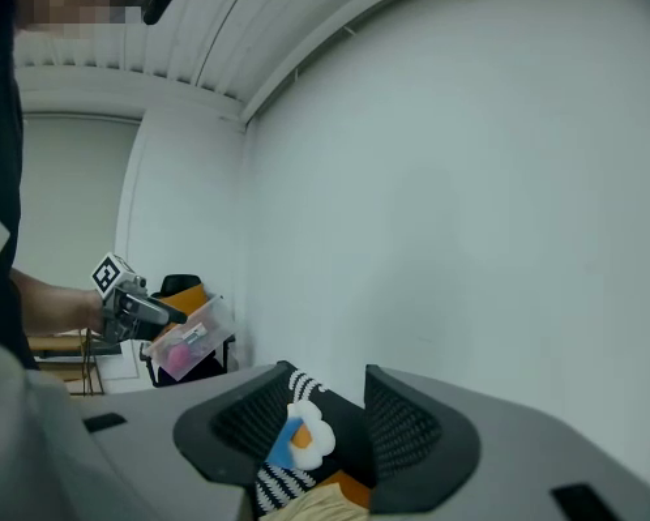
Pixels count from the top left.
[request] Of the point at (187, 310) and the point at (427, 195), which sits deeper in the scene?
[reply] the point at (187, 310)
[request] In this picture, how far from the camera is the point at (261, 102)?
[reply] 159.2 cm
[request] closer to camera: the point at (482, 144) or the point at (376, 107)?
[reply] the point at (482, 144)
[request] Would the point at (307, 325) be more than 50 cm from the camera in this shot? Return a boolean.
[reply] true
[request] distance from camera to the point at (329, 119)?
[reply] 99.4 cm
